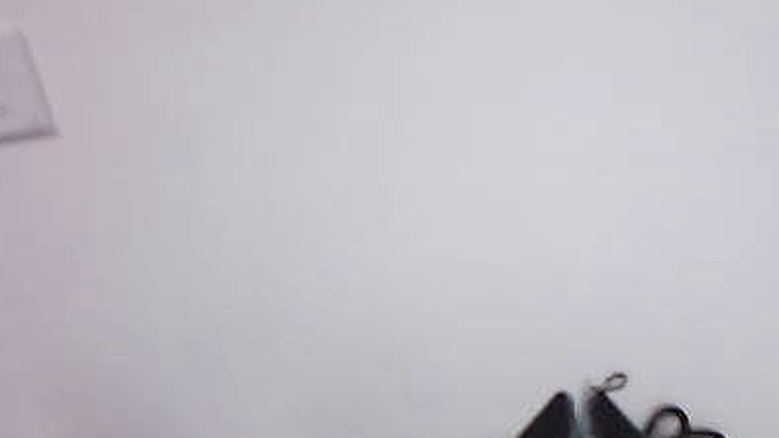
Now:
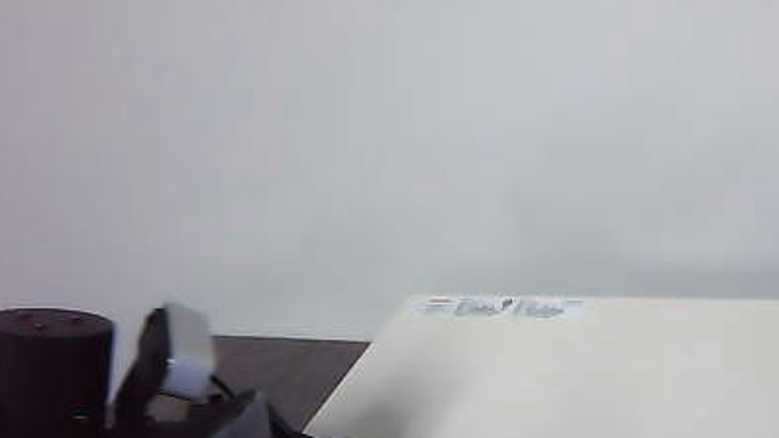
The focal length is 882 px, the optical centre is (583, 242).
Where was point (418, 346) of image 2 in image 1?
out of view
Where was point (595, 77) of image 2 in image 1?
[320, 261]
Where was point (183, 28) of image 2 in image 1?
out of view
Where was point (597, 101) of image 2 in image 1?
[322, 284]
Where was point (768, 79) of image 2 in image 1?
[483, 257]
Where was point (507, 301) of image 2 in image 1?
out of view
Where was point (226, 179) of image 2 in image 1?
out of view
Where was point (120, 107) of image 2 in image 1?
out of view
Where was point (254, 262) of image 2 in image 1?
out of view
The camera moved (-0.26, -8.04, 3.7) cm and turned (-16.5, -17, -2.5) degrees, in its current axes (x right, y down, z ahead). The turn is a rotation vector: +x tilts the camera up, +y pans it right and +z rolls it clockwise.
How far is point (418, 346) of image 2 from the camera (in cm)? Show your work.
In image 1: out of view, so can't triangulate
Estimated depth ≈ 69.9 cm
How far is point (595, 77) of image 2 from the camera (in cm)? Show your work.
In image 1: (320, 261)
Lens distortion: small
Corrected for the turn = (320, 261) rotated by (16.5, 17, 2.5) degrees = (591, -2)
Disparity in y = -2 - 77 = -79 px
Pixels from centre = -2 - 242 = -244 px
Depth = (focal length · move down - pixels from centre · move ahead) / disparity = (882 · (-8.04) - (-244) · 3.7) / (-79) = (-7091.28 - (-902.8)) / (-79) = -6188.48 / (-79) = 78.3 cm
